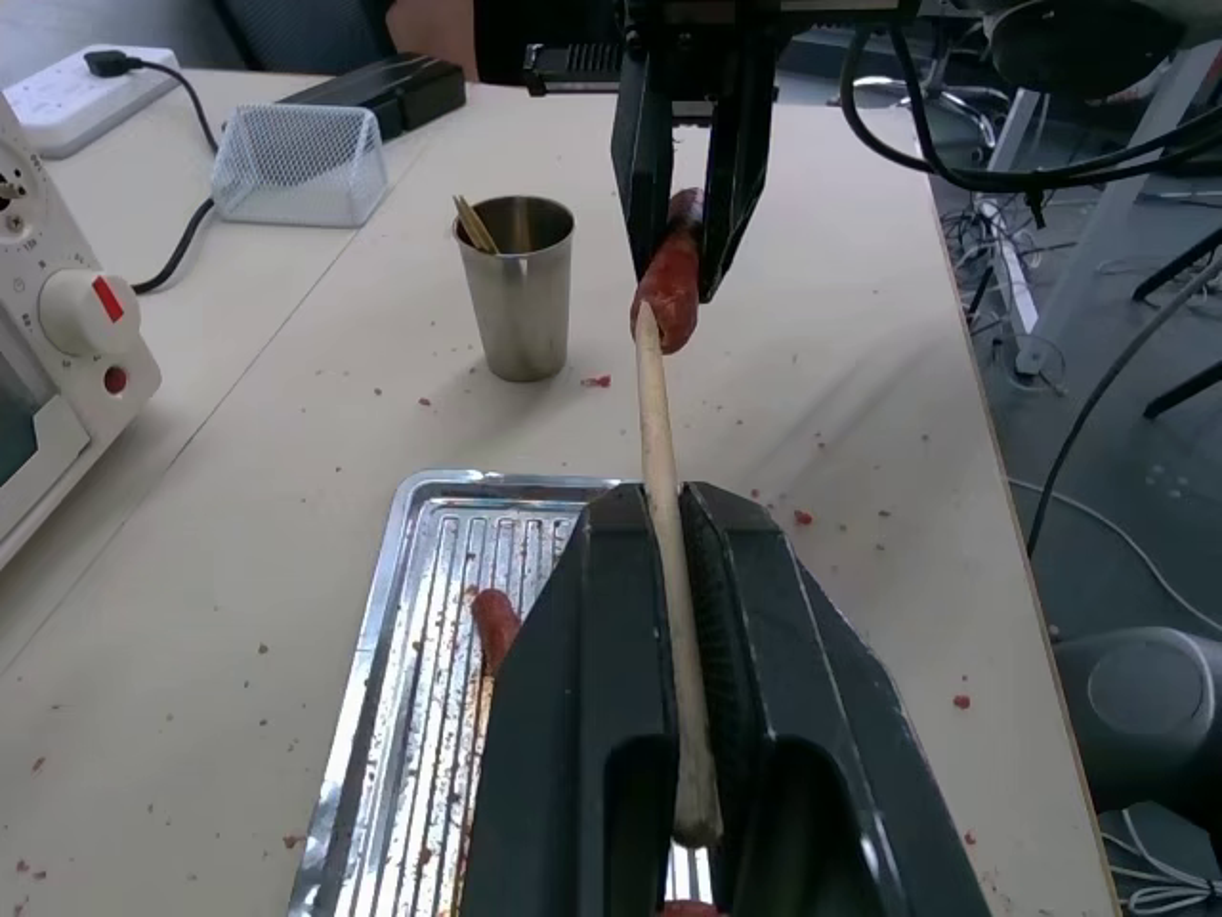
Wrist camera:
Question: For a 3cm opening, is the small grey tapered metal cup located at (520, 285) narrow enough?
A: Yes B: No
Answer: B

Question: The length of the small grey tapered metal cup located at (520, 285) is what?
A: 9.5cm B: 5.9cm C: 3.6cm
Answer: A

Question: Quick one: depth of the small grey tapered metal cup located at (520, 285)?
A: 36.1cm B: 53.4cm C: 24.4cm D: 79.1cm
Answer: A

